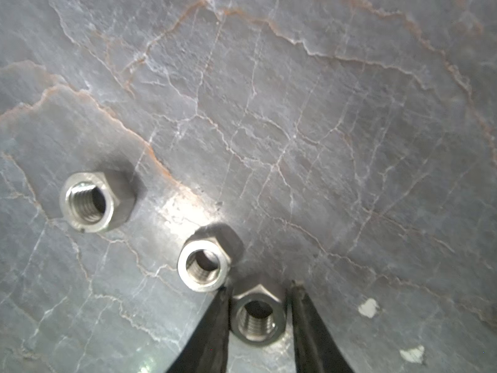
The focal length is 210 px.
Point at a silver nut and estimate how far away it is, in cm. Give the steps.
Location: (207, 253)
Endpoints: (182, 249), (230, 265)
Size in pixels = √((230 − 182)² + (265 − 249)²) = 51 px
Real size ≈ 2.2 cm
Depth = focal length × real size / size in pixels = 210 × 2.2 / 51 = 9.1 cm
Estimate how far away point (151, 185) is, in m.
0.094
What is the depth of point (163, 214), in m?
0.095
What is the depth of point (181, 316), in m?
0.099
